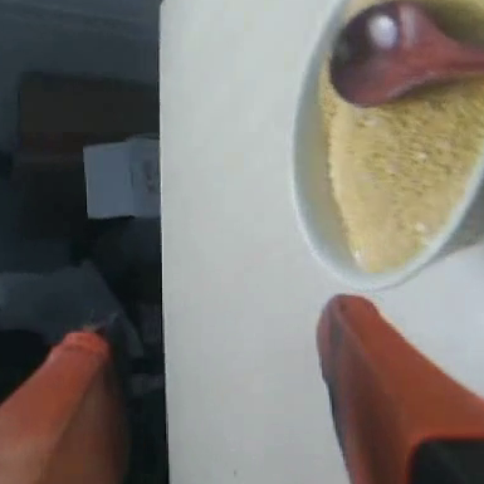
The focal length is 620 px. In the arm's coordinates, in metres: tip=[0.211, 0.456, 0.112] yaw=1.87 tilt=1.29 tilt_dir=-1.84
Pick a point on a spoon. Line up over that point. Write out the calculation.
Spoon: pixel (392, 49)
Spot straight below the gripper: right of the image
Offset right in the image: about -0.052 m
Offset up in the image: about 0.098 m
Image right, in the arm's axes = (cos(yaw), sin(yaw)) = (cos(1.87), sin(1.87)) = (-0.295, 0.956)
Image up, in the arm's axes = (-sin(yaw), cos(yaw)) = (-0.956, -0.295)
Move = offset right * image right + offset up * image up = -0.052 * (-0.295, 0.956) + 0.098 * (-0.956, -0.295) = (-0.078, -0.079) m
Target = tip + move = (0.211, 0.456) + (-0.078, -0.079) = (0.133, 0.377) m
Length of the move = sqrt((-0.078)^2 + (-0.079)^2) = 0.111 m
Lined up to begin with (within 0.02 m)? 0.111 >= 0.02, so no
